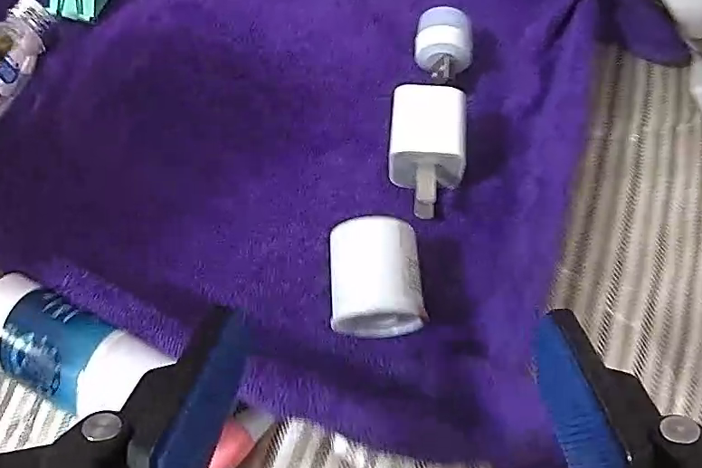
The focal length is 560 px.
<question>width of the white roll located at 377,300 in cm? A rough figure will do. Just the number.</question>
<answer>3</answer>
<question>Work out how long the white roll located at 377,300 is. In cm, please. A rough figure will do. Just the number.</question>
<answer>4</answer>
